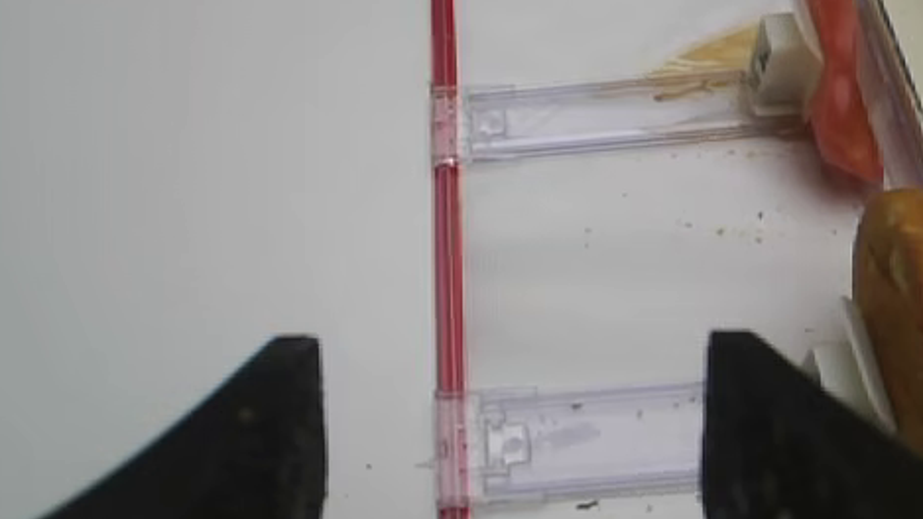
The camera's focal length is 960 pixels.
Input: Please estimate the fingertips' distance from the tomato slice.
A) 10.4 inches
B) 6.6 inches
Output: A
